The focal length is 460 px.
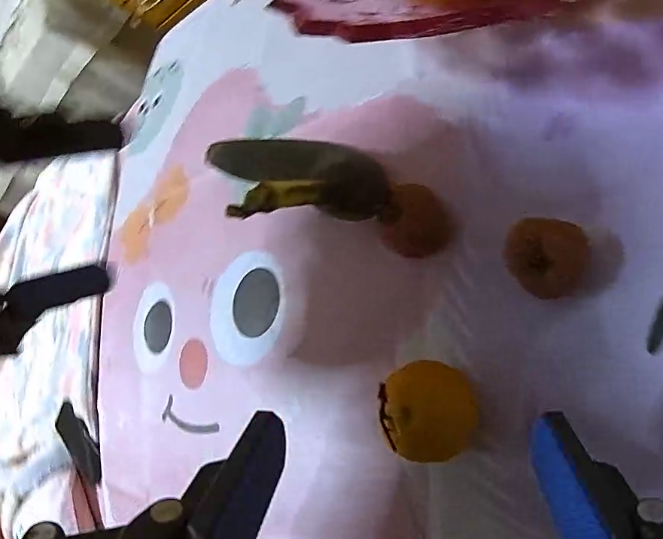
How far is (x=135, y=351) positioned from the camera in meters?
0.355

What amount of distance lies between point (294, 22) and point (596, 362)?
0.205 m

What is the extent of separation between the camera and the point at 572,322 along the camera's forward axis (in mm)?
160

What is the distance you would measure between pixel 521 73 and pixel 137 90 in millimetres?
1571

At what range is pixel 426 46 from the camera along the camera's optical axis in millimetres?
240

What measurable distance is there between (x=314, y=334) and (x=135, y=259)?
8.92 inches

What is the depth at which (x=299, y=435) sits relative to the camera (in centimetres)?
23.1

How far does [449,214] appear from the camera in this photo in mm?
205

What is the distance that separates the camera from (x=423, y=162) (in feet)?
0.728

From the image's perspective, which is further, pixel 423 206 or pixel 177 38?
pixel 177 38

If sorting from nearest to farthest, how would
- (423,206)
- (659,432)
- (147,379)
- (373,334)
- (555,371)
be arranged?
(659,432)
(555,371)
(423,206)
(373,334)
(147,379)

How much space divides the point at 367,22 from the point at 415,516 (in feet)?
0.708

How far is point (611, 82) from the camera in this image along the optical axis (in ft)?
0.554

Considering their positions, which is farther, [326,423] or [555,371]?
[326,423]

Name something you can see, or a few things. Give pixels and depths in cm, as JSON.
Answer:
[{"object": "orange fruit", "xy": [428, 410], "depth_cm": 15.4}]

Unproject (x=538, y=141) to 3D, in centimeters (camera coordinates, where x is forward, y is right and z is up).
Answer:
(18.6, 9.0, 5.9)

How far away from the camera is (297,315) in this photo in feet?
0.817

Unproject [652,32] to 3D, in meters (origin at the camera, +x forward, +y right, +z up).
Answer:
(0.159, 0.146, 0.118)
